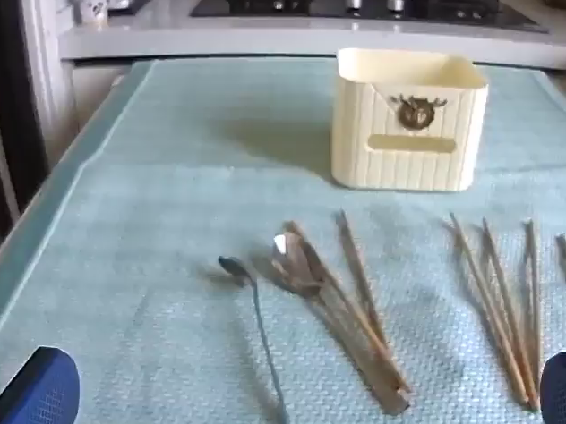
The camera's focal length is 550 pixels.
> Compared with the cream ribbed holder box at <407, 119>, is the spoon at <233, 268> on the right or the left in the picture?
left
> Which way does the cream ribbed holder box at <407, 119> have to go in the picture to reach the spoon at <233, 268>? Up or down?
down
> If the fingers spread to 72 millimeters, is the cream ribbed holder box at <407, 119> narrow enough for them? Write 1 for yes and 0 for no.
0
